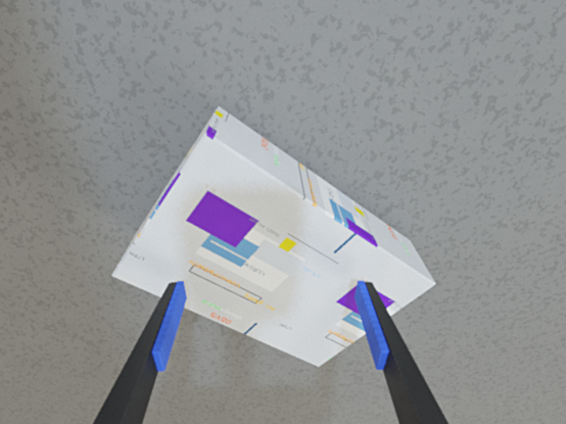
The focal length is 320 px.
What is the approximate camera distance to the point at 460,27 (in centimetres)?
10.9

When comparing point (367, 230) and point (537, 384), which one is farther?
point (537, 384)

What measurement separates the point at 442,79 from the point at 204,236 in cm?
10.7

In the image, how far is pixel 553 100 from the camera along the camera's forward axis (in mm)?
125

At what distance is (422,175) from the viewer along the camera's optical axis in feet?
0.463

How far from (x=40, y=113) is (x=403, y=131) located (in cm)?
14.4

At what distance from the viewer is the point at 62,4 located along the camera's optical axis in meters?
0.100

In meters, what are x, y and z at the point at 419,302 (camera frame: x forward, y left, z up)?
(0.188, -0.080, -0.053)

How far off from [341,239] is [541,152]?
97mm

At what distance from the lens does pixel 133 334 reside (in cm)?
19.6

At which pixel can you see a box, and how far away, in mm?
[269,246], 121 mm

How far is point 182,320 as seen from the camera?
19.0 centimetres

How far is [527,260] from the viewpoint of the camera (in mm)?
172

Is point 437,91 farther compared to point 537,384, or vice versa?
point 537,384

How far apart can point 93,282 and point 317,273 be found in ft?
0.409

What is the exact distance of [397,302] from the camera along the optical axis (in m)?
0.142

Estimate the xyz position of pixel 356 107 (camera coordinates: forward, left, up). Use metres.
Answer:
(0.123, -0.029, 0.041)
